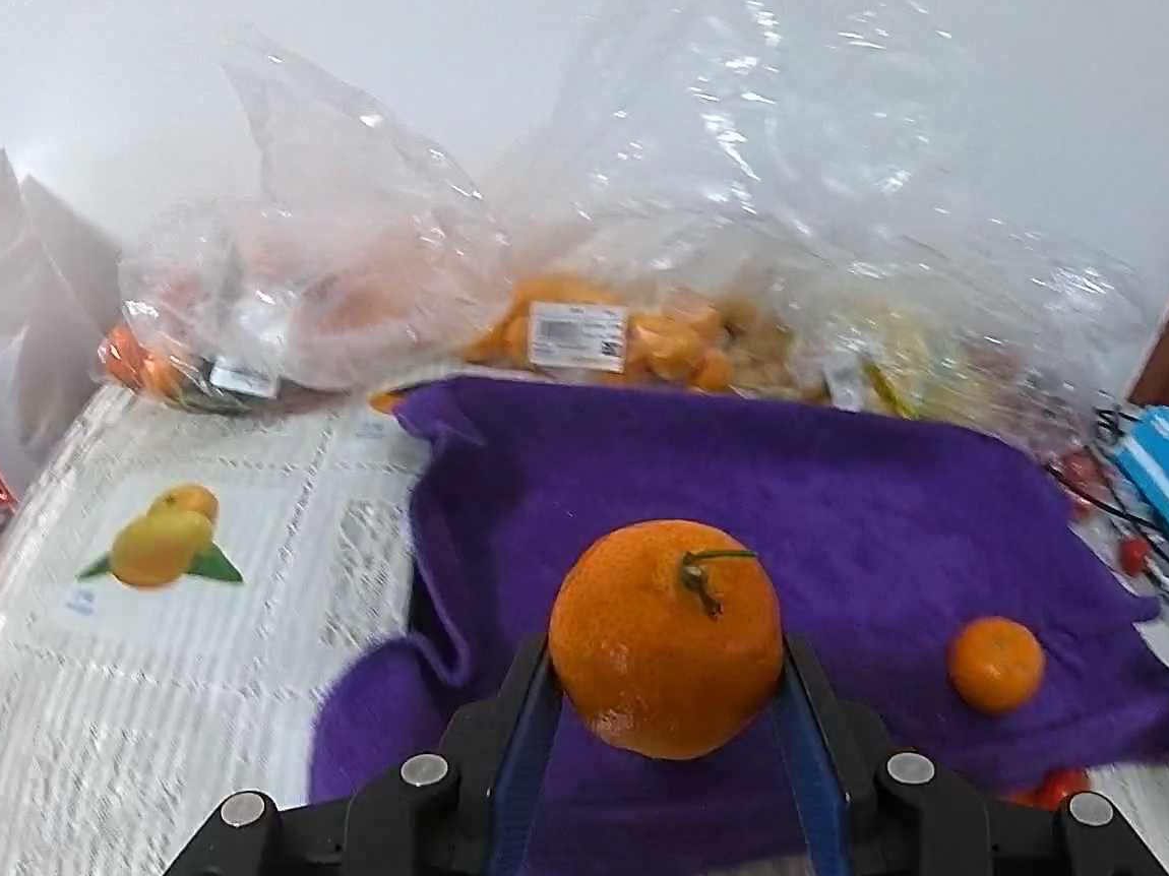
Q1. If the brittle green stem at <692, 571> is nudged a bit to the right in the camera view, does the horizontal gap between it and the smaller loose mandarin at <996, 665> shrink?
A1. yes

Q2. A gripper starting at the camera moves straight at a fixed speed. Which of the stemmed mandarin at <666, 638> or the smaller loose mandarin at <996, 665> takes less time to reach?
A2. the stemmed mandarin

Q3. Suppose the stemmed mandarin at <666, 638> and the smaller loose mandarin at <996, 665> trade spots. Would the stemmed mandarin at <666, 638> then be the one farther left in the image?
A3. no

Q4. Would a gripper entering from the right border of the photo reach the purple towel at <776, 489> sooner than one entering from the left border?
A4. yes

